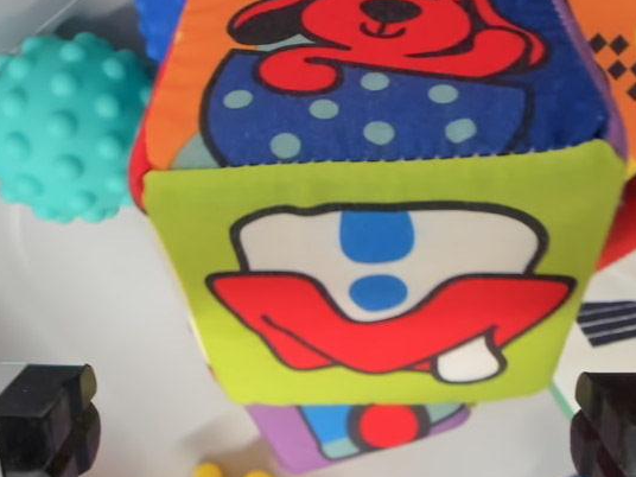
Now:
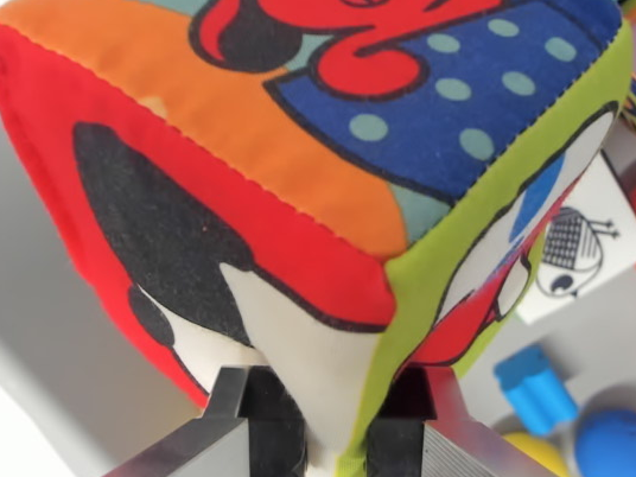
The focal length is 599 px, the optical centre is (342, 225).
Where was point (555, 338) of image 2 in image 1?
hidden
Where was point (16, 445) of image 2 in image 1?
out of view
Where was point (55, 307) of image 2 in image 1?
out of view
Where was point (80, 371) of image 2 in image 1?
out of view
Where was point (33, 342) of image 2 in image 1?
out of view
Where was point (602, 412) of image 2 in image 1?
out of view
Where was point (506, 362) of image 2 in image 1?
out of view
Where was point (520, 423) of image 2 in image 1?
out of view
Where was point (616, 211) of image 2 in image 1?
out of view
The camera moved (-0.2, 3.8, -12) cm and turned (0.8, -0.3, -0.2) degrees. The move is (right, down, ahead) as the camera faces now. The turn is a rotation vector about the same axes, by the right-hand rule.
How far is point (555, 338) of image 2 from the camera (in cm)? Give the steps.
Same point in image 1: hidden, so can't triangulate
Depth by eye ~ 41.9 cm
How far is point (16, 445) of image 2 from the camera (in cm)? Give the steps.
Same point in image 1: out of view, so can't triangulate
Depth by eye ~ 45.8 cm
